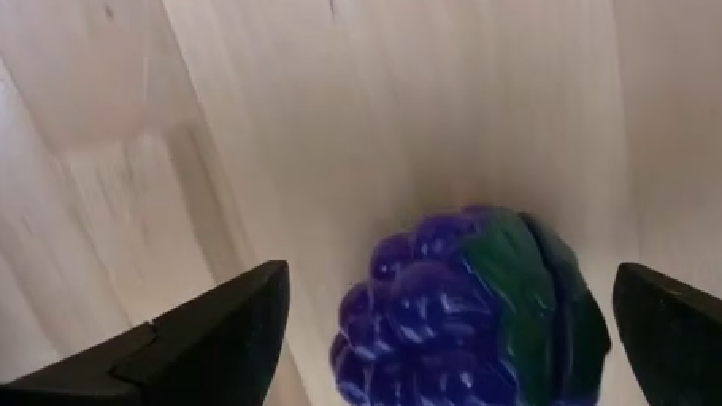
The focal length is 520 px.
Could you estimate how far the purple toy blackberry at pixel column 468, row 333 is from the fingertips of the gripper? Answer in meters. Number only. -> 0.027
